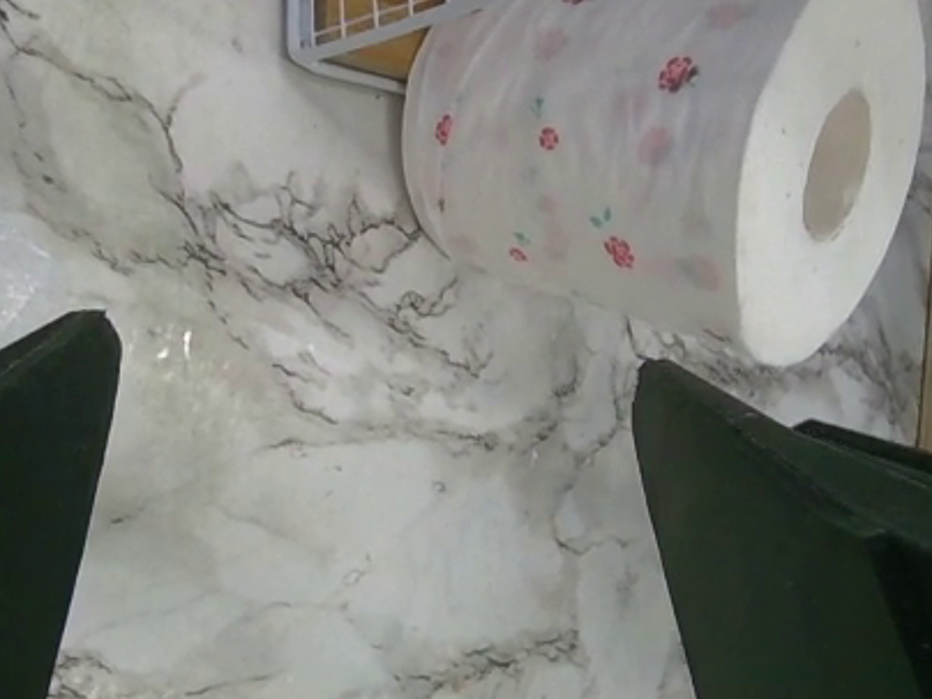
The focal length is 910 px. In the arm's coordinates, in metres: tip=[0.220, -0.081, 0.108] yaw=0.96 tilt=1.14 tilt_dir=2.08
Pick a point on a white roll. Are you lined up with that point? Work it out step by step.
White roll: pixel (665, 137)
Going straight down, the gripper lands at: (93, 370)
Offset right in the image ≈ 0.093 m
Offset up in the image ≈ 0.055 m
Image right, in the arm's axes = (cos(yaw), sin(yaw)) = (cos(0.96), sin(0.96)) = (0.574, 0.819)
Image up, in the arm's axes = (-sin(yaw), cos(yaw)) = (-0.819, 0.574)
Move = offset right × image right + offset up × image up = 0.093 × (0.574, 0.819) + 0.055 × (-0.819, 0.574) = (0.008, 0.108) m
Goal = tip + move = (0.220, -0.081) + (0.008, 0.108) = (0.228, 0.027) m
Length of the move = √(0.008² + 0.108²) = 0.108 m
Lined up (within 0.02 m)? 0.108 ≥ 0.02, so no
